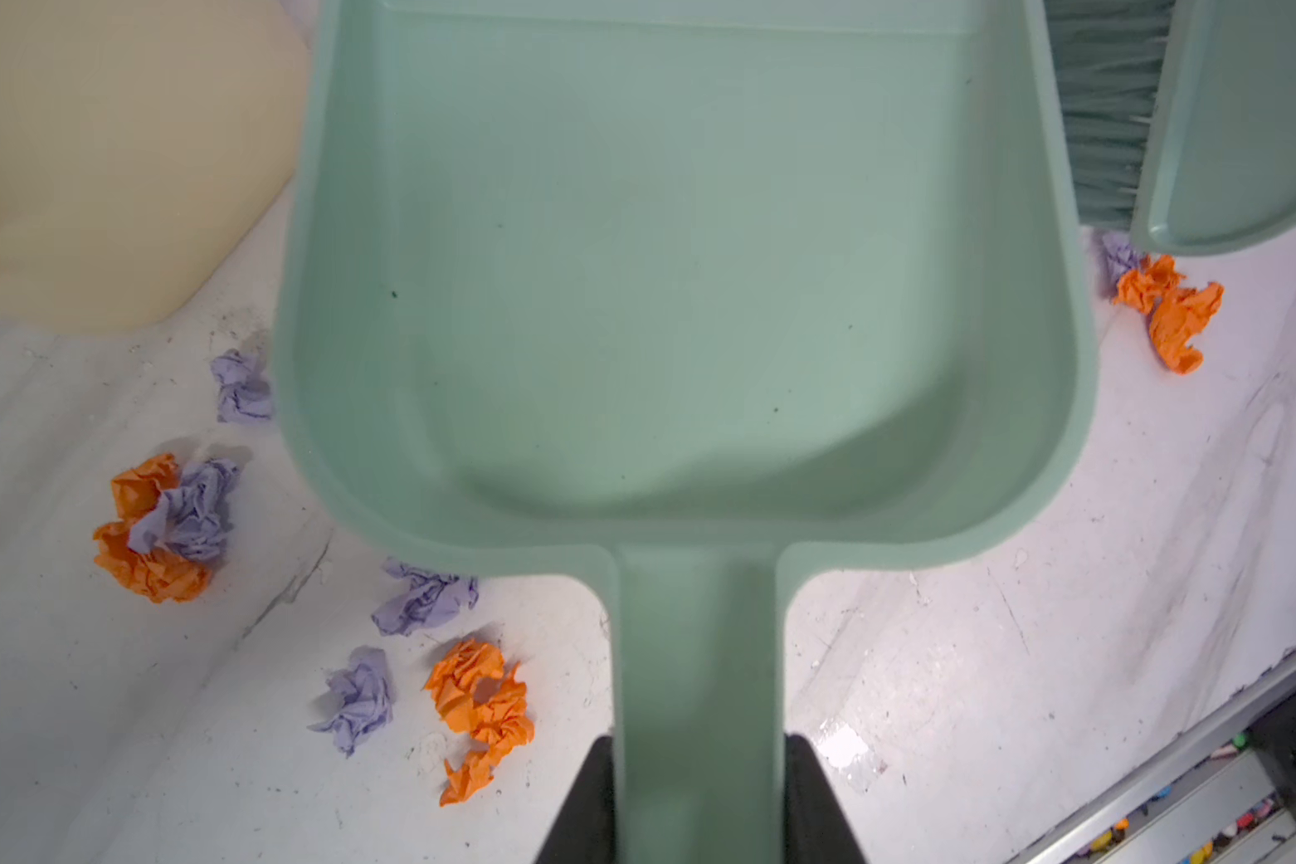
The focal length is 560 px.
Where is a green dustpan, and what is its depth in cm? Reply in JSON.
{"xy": [681, 266], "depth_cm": 12.3}
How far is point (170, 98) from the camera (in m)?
0.219
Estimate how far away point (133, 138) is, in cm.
21.4
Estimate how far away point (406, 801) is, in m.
0.255
